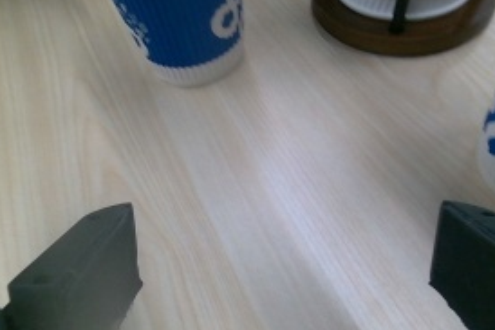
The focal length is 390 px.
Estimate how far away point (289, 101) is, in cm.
21.0
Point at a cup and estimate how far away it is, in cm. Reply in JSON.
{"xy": [183, 17], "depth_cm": 18.2}
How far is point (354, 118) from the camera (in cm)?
19.9
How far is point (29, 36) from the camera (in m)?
0.269
